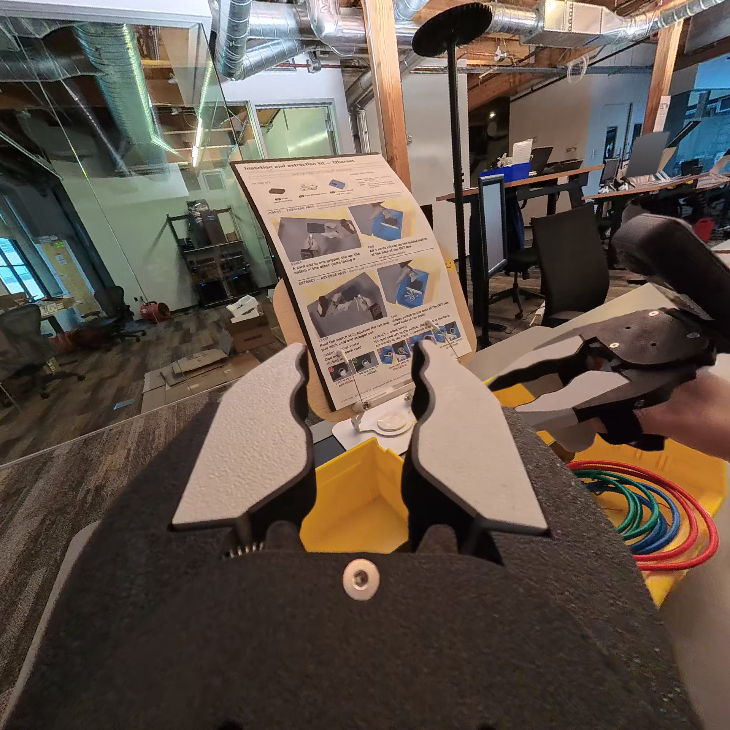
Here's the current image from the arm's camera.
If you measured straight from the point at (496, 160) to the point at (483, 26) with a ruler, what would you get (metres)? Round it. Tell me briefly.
They're about 0.8 metres apart.
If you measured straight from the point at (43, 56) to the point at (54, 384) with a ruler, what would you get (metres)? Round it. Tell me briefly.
They're about 3.2 metres apart.
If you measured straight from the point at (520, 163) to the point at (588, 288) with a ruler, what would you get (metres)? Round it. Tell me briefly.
They're about 1.3 metres apart.
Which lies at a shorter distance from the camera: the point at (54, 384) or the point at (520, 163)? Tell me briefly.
Looks like the point at (520, 163).
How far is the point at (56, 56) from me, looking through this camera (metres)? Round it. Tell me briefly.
Roughly 2.7 metres.
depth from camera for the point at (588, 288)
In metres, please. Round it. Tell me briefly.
About 1.5 metres from the camera.
